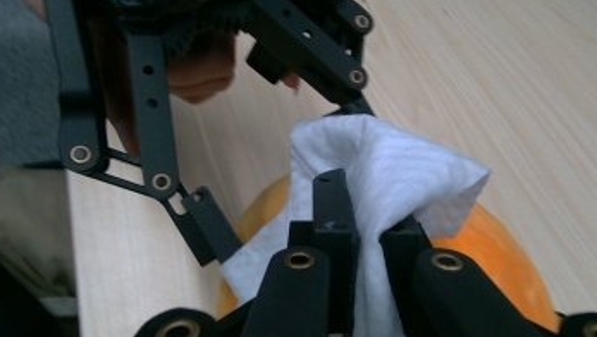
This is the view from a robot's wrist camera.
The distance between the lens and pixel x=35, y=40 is 1.18 m.
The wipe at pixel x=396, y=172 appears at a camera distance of 0.09 m.
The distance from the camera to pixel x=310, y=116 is 0.27 m.
